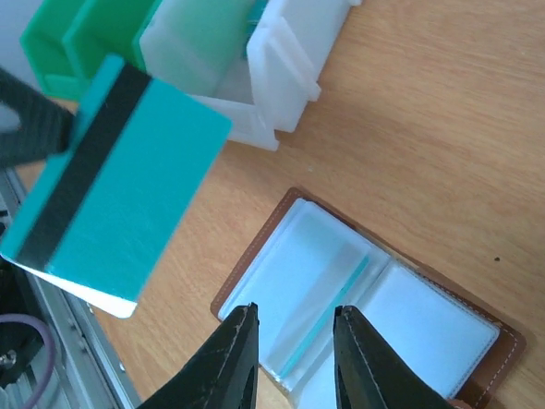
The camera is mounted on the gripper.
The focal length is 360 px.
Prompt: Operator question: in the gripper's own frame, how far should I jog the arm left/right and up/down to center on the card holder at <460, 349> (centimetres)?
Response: right: 7.5 centimetres, then down: 6.2 centimetres

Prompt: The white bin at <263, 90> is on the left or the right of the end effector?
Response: left

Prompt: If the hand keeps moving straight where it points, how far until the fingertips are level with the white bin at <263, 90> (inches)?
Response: 6.1 inches

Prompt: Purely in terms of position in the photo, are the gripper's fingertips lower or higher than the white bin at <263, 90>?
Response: lower

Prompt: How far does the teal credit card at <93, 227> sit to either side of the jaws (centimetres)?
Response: left: 7.3 centimetres

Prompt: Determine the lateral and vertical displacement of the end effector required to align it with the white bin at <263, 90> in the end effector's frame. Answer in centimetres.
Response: left: 2.0 centimetres, then up: 3.4 centimetres

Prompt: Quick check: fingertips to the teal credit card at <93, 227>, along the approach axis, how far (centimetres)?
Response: 4.1 centimetres

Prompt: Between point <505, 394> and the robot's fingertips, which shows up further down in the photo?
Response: point <505, 394>

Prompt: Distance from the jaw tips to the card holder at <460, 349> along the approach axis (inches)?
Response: 1.8 inches

